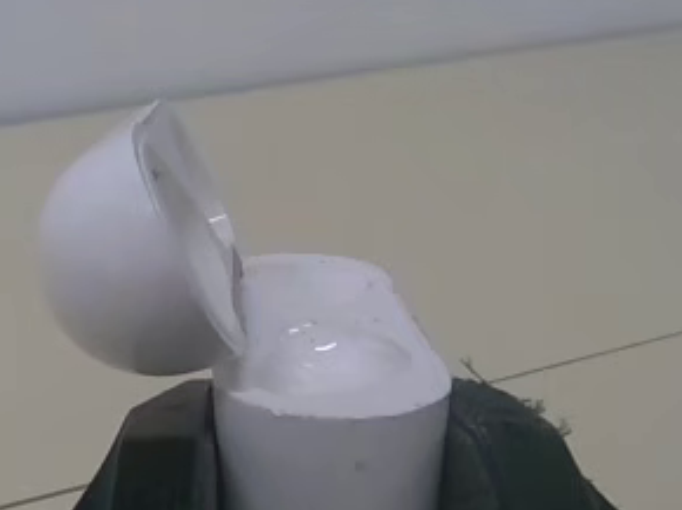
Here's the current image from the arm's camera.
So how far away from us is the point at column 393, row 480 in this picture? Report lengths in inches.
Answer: Roughly 3.0 inches from the viewpoint.
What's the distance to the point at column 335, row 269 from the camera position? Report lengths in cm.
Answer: Its depth is about 10.1 centimetres.
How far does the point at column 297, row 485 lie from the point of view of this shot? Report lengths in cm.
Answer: The point at column 297, row 485 sits about 7.4 centimetres away.
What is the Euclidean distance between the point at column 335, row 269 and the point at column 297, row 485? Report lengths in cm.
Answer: About 3.2 centimetres apart.
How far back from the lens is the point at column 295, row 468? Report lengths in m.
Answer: That's 0.074 metres.
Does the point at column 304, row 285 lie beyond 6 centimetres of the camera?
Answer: Yes.
